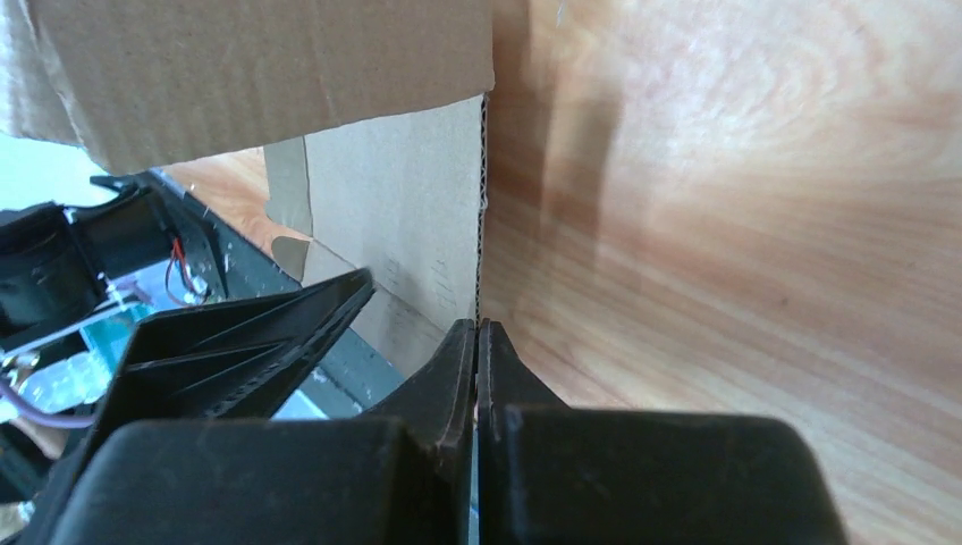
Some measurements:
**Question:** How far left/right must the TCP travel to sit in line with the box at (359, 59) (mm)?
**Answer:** left by 22

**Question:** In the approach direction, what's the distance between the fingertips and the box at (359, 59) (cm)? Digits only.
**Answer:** 3.2

